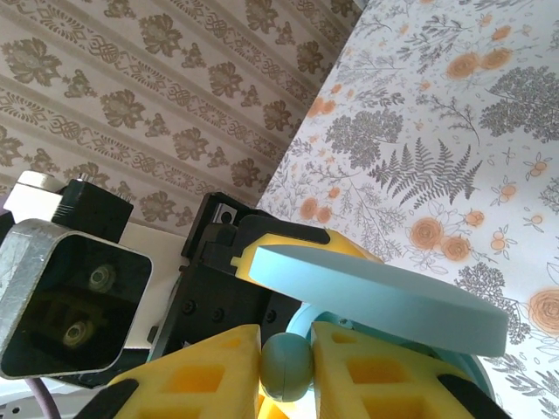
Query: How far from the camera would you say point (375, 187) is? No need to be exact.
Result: 499 millimetres
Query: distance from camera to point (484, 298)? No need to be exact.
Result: 347 millimetres
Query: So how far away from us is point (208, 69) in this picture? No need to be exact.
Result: 635 millimetres
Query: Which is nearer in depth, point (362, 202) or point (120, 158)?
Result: Point (362, 202)
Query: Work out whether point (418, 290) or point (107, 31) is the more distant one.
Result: Point (107, 31)
